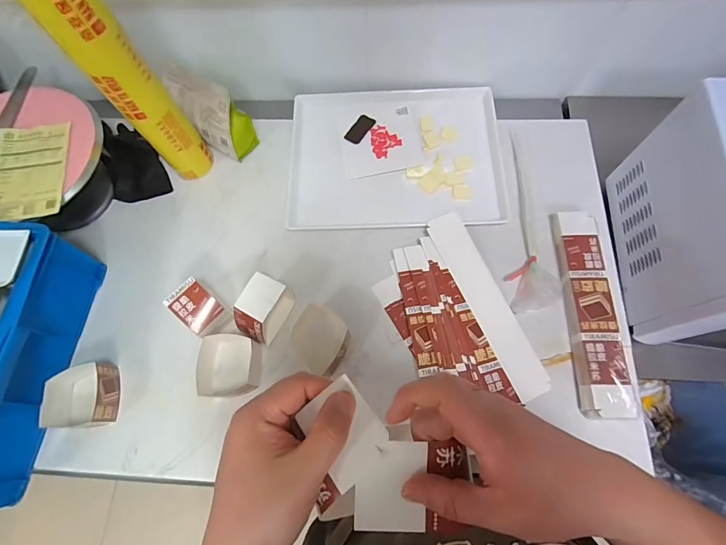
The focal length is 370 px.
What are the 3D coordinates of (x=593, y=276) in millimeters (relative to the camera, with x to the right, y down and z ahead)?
(389, 6, 633)

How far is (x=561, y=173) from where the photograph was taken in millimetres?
750

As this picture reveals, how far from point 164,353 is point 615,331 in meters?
0.77

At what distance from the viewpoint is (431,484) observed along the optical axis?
0.23 metres

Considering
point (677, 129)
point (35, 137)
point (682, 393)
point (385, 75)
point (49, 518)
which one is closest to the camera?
point (677, 129)

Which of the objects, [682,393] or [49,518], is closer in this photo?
[682,393]

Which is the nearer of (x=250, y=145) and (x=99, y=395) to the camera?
(x=99, y=395)

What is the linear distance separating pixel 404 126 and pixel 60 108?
0.65 meters

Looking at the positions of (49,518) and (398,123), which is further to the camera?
(49,518)

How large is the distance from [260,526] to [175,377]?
0.52m

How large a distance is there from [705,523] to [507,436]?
0.16 m

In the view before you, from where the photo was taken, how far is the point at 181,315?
1.954 feet

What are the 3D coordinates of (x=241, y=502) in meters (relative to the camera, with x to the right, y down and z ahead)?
(-0.071, 0.134, 0.217)

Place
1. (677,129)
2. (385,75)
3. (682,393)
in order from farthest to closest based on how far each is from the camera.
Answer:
1. (682,393)
2. (385,75)
3. (677,129)

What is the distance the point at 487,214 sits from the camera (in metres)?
0.71

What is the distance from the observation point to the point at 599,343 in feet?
1.95

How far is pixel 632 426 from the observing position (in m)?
0.57

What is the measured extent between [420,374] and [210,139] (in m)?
0.62

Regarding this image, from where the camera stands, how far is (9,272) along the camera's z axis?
564 millimetres

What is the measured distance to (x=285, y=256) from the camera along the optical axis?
2.360ft

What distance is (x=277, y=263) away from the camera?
71.2 cm

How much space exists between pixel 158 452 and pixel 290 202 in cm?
49.5

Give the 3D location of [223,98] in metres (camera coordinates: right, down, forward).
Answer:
(-0.254, -0.317, 0.682)
